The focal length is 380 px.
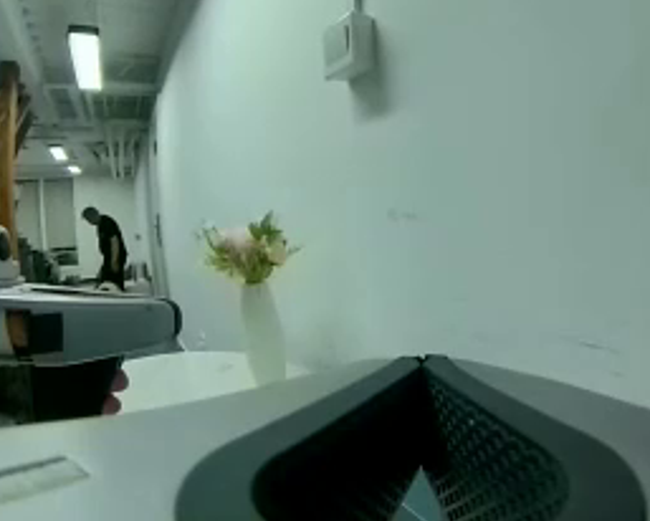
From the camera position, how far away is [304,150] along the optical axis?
0.748 metres

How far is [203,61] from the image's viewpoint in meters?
1.554

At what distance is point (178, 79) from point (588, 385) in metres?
2.605

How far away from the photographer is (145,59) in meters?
3.325

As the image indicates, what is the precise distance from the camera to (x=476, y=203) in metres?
0.391

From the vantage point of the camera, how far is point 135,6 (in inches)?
92.25

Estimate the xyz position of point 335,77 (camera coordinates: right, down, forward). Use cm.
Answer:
(0.6, -28.1, 55.1)

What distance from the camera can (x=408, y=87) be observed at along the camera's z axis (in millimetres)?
454

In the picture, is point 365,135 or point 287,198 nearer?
point 365,135

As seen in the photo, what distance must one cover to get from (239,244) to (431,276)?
0.357 m

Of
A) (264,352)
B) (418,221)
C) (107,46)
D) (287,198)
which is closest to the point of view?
(418,221)

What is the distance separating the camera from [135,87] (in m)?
3.689

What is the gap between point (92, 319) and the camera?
18.4cm

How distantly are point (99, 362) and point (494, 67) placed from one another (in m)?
0.410

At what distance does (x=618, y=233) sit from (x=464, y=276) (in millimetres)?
195

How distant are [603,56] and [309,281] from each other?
2.216 ft

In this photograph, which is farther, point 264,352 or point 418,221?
point 264,352

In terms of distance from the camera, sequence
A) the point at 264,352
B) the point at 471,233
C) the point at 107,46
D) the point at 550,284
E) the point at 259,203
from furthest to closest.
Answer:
the point at 107,46 > the point at 259,203 > the point at 264,352 > the point at 471,233 > the point at 550,284

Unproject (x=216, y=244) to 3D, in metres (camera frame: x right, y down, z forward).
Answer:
(-0.195, -0.026, 0.704)

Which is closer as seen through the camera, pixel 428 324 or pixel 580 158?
pixel 580 158

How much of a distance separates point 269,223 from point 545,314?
0.486 meters

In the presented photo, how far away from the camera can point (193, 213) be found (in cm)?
197.2

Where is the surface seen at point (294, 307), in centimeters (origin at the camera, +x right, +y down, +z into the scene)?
(-7.1, 10.9, 92.1)
